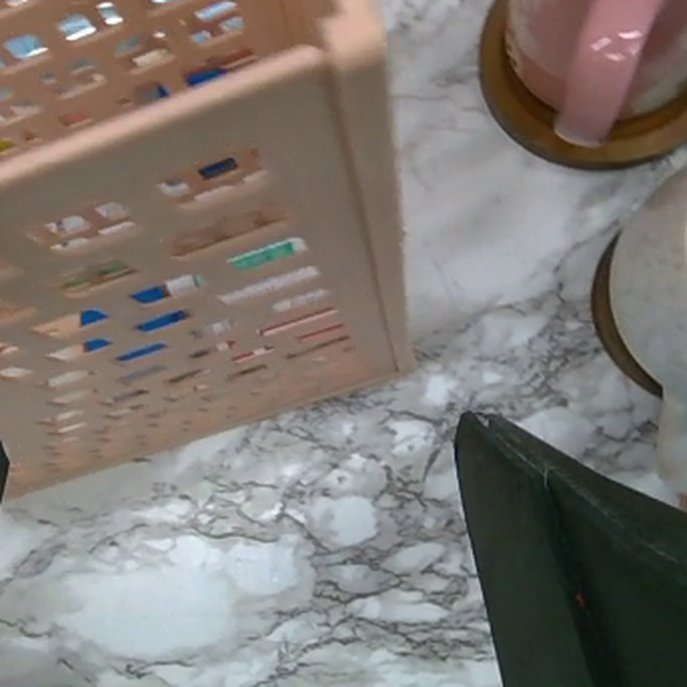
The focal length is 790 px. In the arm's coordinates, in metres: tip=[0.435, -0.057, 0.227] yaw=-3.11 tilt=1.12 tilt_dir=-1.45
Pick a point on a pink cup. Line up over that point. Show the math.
Pink cup: at (603, 37)
Spot straight below the gripper: (337, 480)
Error right in the picture: about 0.099 m
Error up in the picture: about 0.126 m
Picture right, in the arm's axes = (cos(yaw), sin(yaw)) = (cos(-3.11), sin(-3.11)) = (-1.000, -0.032)
Picture up, in the arm's axes = (-sin(yaw), cos(yaw)) = (0.032, -1.000)
Move = error right * picture right + error up * picture up = 0.099 * (-1.000, -0.032) + 0.126 * (0.032, -1.000) = (-0.095, -0.129) m
New position = tip + move = (0.435, -0.057) + (-0.095, -0.129) = (0.340, -0.186) m
Distance to move = sqrt((-0.095)^2 + (-0.129)^2) = 0.160 m
Lined up to begin with (within 0.02 m)? 0.160 >= 0.02, so no
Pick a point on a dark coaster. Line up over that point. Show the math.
Dark coaster: at (647, 137)
Spot straight below the gripper: (337, 480)
Error right in the picture: about 0.142 m
Error up in the picture: about 0.142 m
Picture right, in the arm's axes = (cos(yaw), sin(yaw)) = (cos(-3.11), sin(-3.11)) = (-1.000, -0.032)
Picture up, in the arm's axes = (-sin(yaw), cos(yaw)) = (0.032, -1.000)
Move = error right * picture right + error up * picture up = 0.142 * (-1.000, -0.032) + 0.142 * (0.032, -1.000) = (-0.137, -0.147) m
New position = tip + move = (0.435, -0.057) + (-0.137, -0.147) = (0.298, -0.204) m
Distance to move = sqrt((-0.137)^2 + (-0.147)^2) = 0.201 m
Lined up to begin with (within 0.02 m)? 0.201 >= 0.02, so no
